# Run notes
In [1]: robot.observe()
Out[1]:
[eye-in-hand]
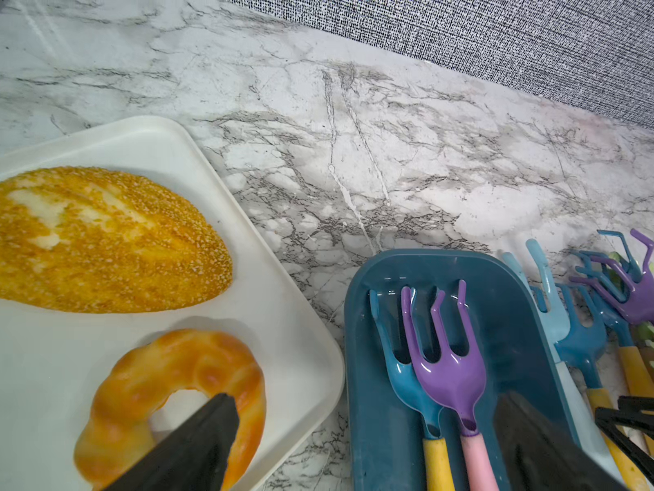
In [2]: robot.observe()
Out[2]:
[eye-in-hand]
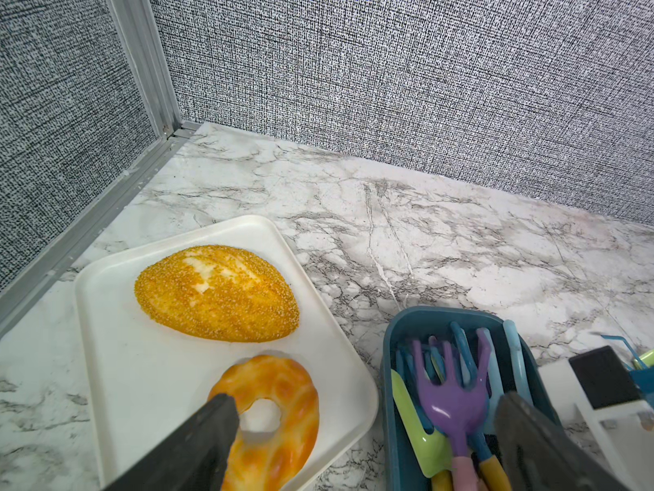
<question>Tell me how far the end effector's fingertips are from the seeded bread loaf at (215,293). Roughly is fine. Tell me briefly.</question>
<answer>Roughly 224 mm.</answer>
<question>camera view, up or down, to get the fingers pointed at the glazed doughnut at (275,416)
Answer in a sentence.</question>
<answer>Go down to aim at the glazed doughnut at (275,416).</answer>
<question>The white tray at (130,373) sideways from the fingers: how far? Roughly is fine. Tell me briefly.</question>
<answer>Just about 219 mm to the left.</answer>
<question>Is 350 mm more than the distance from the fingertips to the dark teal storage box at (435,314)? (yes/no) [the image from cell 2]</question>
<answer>Yes.</answer>
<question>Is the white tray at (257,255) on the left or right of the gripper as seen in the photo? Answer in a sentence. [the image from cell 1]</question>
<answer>For the white tray at (257,255), it's left.</answer>
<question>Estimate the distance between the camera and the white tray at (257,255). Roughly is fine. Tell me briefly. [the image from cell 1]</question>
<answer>Depth: 245 mm.</answer>
